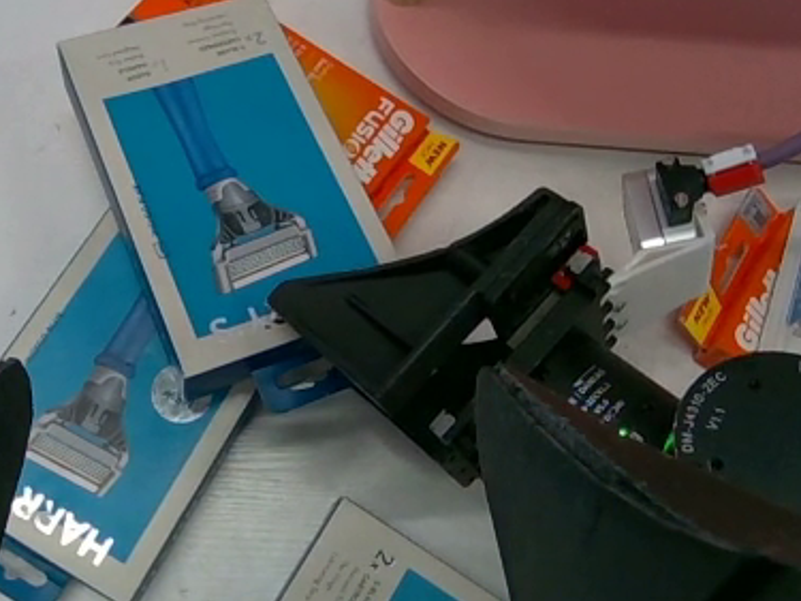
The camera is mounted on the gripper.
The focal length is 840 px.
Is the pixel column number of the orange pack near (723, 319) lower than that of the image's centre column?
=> No.
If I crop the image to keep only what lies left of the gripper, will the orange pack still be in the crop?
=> No.
